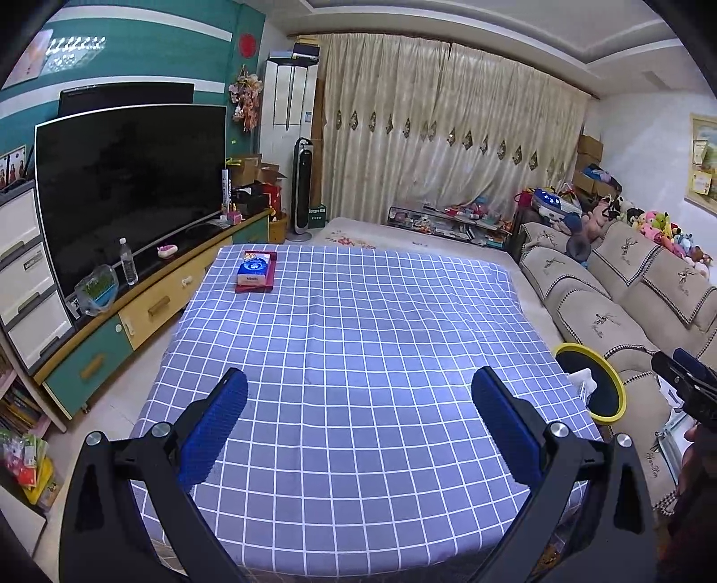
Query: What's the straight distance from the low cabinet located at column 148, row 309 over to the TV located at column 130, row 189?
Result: I'd say 67.2 cm.
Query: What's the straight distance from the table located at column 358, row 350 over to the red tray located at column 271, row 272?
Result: I'd say 24.6 cm.
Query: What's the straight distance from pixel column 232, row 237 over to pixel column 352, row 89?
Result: I'd say 200.4 cm.
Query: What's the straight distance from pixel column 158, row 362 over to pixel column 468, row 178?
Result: I'd say 306.3 cm.
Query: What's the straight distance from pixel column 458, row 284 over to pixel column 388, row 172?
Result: I'd say 251.1 cm.
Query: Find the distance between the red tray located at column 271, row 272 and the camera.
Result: I'd say 50.8 cm.
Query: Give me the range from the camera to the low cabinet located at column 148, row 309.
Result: About 108.3 cm.
